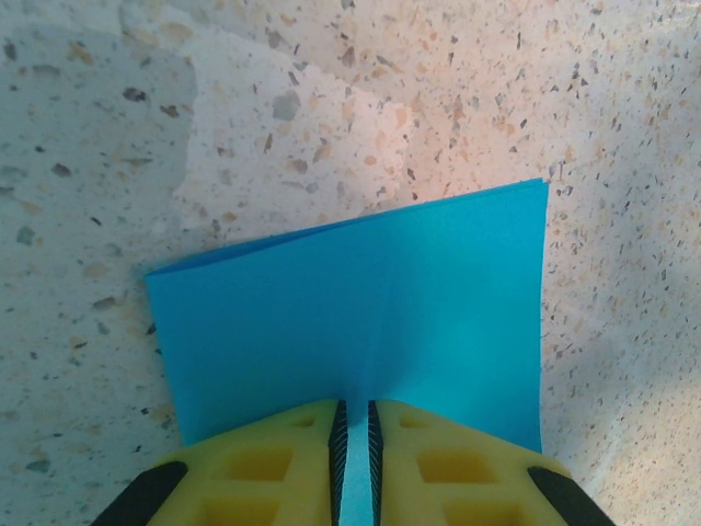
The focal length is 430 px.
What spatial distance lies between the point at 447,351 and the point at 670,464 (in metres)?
0.199

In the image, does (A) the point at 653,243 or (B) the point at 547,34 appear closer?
(B) the point at 547,34

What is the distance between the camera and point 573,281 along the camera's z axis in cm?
12.6

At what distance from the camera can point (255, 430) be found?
0.073 m

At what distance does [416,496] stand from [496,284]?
0.063 metres

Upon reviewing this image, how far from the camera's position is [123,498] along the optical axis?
2.15 inches

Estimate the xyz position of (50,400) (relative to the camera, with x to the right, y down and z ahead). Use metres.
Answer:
(-0.045, 0.021, 0.064)

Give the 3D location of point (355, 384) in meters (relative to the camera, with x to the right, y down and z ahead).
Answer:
(0.001, 0.026, 0.090)

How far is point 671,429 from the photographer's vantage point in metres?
0.203

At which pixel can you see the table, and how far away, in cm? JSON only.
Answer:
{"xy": [330, 98], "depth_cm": 7.3}

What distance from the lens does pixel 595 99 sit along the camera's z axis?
0.108 m

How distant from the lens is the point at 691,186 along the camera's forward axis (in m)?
0.146

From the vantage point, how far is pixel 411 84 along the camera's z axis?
0.080 meters

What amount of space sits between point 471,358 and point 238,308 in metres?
0.063

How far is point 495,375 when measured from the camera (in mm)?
115

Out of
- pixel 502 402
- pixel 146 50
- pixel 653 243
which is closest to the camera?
pixel 146 50

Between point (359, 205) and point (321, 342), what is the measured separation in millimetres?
28

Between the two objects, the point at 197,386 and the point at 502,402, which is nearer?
the point at 197,386
